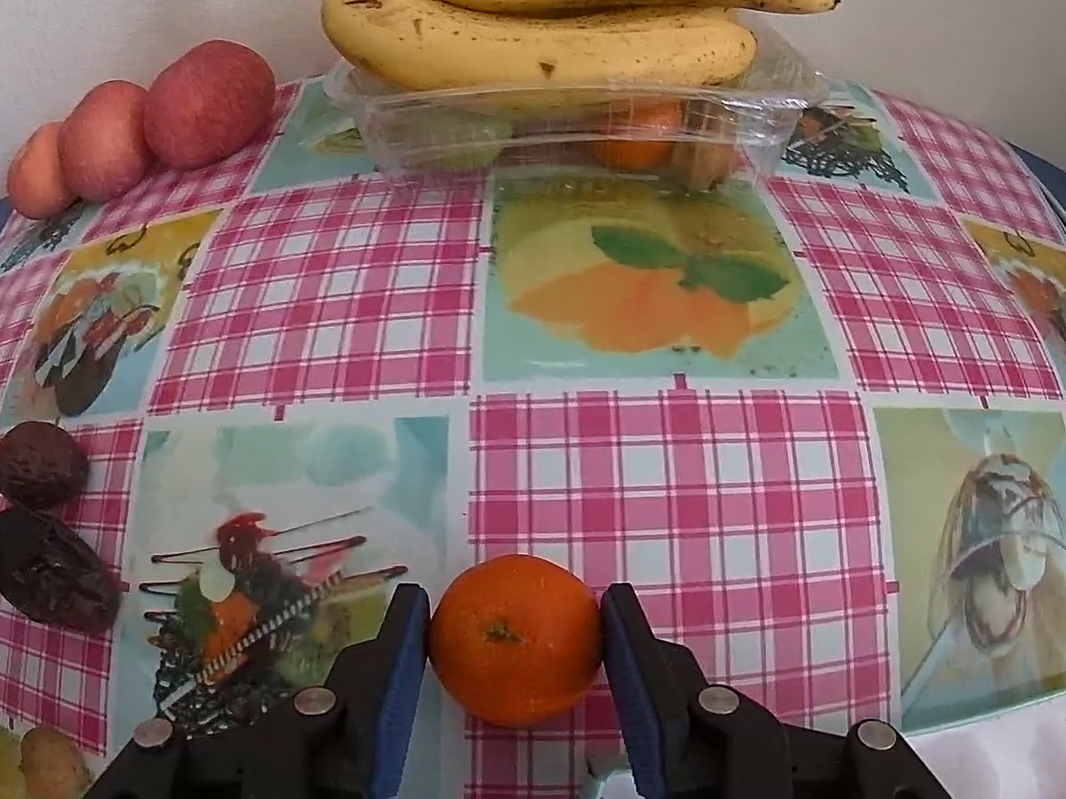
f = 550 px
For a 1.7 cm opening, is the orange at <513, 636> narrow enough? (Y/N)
N.
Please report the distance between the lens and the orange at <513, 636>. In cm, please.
11 cm.
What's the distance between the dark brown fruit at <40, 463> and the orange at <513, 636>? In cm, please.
18 cm.
